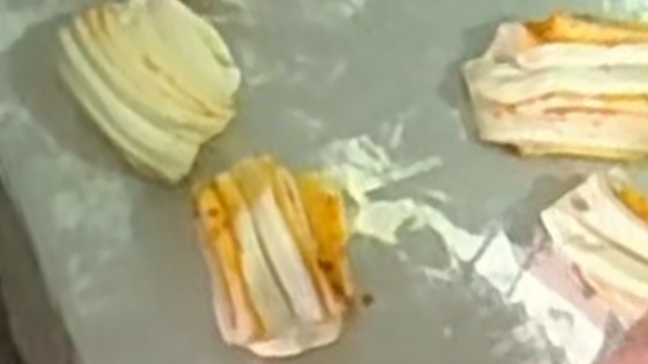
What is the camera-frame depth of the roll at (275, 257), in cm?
51.4
